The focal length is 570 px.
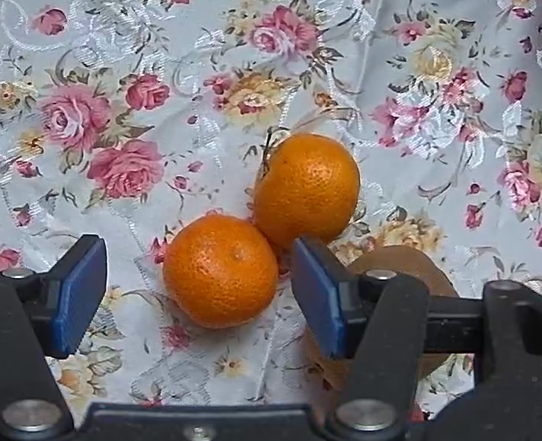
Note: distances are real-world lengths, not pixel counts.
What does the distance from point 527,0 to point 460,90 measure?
0.070m

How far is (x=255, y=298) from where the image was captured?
0.198 metres

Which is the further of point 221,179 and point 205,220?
point 221,179

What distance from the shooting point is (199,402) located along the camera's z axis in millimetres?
217

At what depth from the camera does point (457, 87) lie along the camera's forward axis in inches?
9.73

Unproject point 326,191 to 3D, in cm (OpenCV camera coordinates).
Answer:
(1.9, -1.0, 19.5)

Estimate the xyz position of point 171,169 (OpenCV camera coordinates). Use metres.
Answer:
(-0.039, -0.020, 0.222)

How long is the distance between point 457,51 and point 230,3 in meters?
0.109

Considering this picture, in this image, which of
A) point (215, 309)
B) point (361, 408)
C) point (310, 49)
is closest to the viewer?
point (361, 408)

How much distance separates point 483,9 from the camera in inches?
10.02

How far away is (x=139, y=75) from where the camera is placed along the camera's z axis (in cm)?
22.3

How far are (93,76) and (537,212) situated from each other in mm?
209

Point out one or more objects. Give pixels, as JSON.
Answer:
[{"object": "kiwi", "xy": [428, 270]}]

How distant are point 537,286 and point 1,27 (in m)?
0.269

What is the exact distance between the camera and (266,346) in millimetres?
223

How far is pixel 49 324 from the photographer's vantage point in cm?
9.8

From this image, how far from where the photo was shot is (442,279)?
0.653 ft

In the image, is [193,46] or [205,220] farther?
[193,46]
